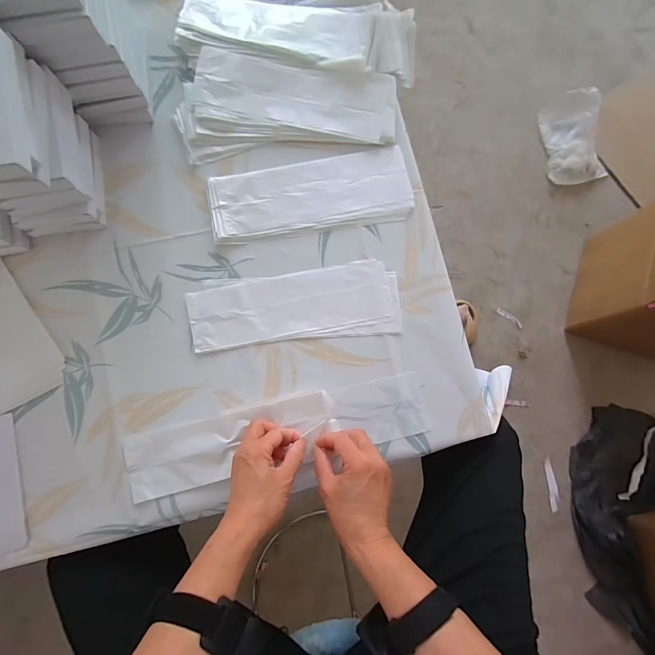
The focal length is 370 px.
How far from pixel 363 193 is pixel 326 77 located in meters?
0.158

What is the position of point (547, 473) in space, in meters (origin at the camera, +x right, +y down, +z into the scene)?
(0.524, 0.349, 0.864)

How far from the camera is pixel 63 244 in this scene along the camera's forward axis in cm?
47.8

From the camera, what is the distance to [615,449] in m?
0.857

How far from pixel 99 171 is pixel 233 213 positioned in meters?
0.172

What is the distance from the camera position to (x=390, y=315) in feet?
1.560

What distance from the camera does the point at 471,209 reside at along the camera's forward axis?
986 mm

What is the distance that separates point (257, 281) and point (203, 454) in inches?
8.60

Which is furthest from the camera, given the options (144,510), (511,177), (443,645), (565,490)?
(511,177)

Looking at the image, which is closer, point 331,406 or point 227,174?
point 331,406

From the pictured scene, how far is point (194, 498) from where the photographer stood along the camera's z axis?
0.433 m

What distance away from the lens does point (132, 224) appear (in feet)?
1.588

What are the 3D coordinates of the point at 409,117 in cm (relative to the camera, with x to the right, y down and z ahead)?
(21.8, -55.2, 102.6)

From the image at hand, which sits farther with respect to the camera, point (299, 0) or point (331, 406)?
point (299, 0)

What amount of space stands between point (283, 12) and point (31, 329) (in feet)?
1.695

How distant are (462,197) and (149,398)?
886mm

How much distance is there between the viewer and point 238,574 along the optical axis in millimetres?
310

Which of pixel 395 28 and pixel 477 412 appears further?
pixel 395 28

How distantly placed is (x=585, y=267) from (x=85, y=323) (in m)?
1.039

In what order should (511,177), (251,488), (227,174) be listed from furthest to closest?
(511,177) > (227,174) > (251,488)

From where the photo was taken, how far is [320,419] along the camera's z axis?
1.448ft

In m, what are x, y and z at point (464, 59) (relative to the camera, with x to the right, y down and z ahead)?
(0.363, -0.706, 1.033)

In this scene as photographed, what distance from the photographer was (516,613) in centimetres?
40.2
